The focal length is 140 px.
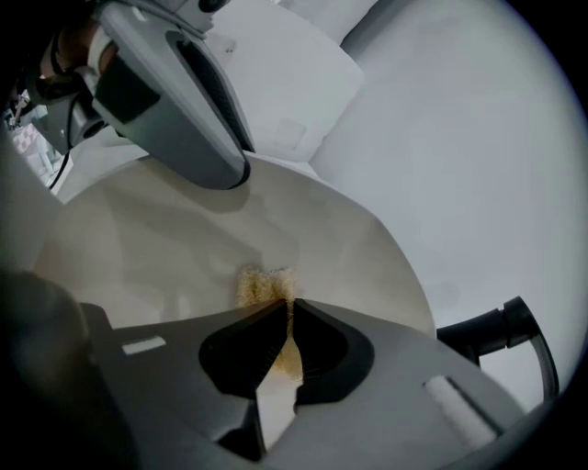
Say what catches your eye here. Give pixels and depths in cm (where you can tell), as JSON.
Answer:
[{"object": "yellowish scrub sponge", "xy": [266, 288], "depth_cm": 12.0}, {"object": "handle", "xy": [501, 331]}]

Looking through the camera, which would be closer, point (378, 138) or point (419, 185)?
point (419, 185)

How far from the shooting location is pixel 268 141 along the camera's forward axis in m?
0.243

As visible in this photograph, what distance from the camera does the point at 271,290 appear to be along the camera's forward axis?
11.8 cm

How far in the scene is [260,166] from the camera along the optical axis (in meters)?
0.076

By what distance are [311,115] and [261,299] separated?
0.311 metres

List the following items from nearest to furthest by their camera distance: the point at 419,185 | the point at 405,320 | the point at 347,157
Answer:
the point at 405,320 < the point at 419,185 < the point at 347,157

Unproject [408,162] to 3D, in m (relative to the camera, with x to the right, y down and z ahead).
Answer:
(0.175, -0.107, 0.161)

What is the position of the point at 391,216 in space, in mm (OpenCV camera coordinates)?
(159, -27, 194)

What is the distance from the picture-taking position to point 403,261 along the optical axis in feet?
0.297

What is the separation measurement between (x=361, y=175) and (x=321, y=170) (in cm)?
9.9

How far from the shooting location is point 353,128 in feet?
0.715

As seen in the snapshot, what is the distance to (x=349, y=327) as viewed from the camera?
63mm

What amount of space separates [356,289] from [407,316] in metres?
0.054

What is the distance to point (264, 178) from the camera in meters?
0.082

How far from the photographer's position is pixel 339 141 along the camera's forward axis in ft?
0.810

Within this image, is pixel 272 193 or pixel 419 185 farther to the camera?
pixel 419 185

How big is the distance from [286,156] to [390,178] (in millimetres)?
213
